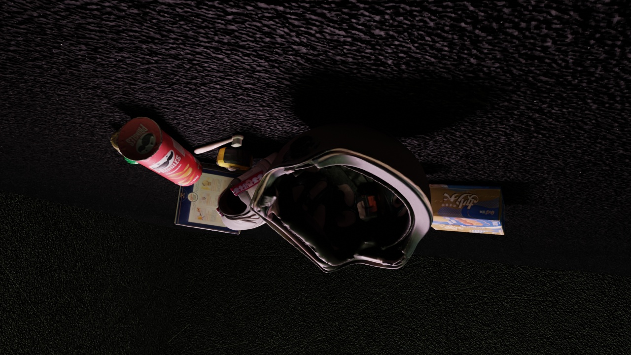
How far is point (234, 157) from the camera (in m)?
0.834
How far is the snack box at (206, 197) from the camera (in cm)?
100.2
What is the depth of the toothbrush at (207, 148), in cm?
81.4
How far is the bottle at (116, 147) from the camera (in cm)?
85.4
